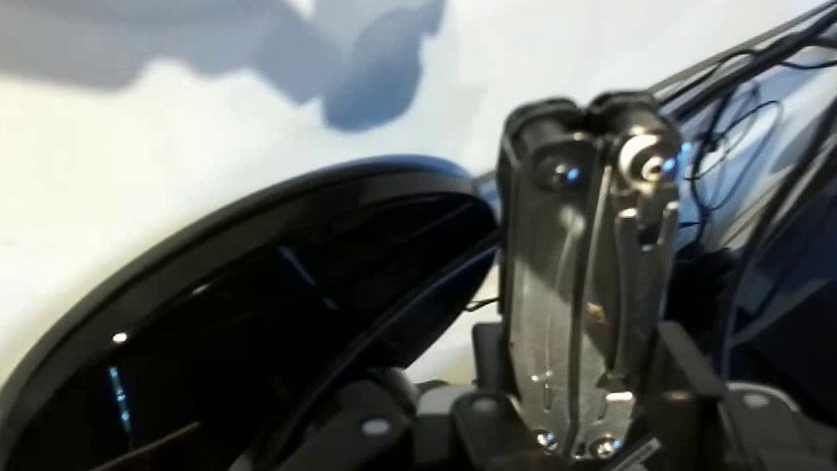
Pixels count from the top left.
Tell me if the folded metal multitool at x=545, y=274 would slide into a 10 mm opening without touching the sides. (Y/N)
N.
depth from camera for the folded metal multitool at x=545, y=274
14.7 cm.
